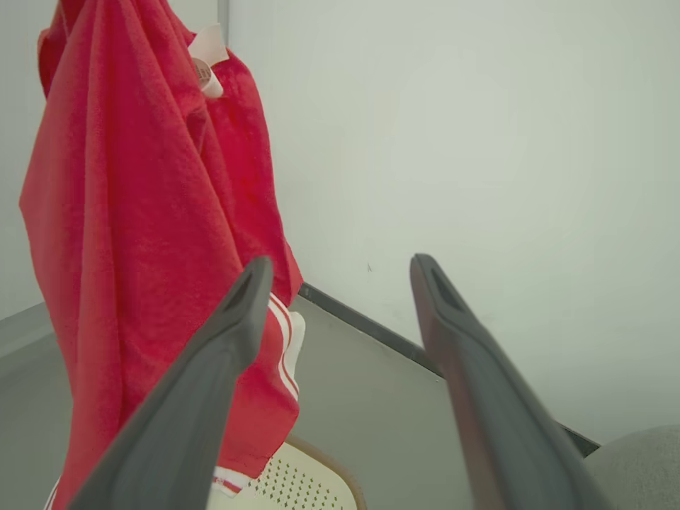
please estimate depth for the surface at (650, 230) 543 mm.
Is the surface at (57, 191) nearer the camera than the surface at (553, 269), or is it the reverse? The surface at (57, 191).
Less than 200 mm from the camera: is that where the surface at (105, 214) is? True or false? True.
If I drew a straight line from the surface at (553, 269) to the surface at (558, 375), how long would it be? 225 mm.
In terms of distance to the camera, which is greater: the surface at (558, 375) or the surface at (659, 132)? The surface at (558, 375).
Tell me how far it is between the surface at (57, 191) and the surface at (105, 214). 28 mm.
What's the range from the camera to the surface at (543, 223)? 625 mm.
